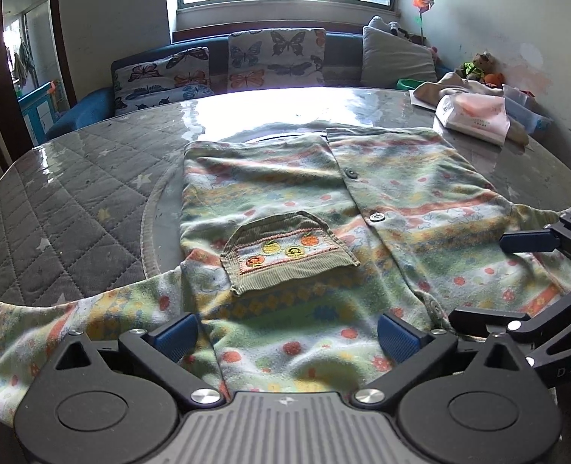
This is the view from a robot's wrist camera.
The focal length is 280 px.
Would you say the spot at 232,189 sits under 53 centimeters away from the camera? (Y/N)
Y
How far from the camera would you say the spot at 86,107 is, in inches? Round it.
Looks like 43 inches.
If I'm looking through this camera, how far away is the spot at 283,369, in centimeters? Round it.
I'd estimate 13 centimeters.
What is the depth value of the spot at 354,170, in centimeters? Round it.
It's about 27 centimeters away.
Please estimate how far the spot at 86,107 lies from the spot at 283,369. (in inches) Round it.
Around 63 inches, point to point.
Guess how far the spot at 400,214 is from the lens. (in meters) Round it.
Roughly 0.22 meters.
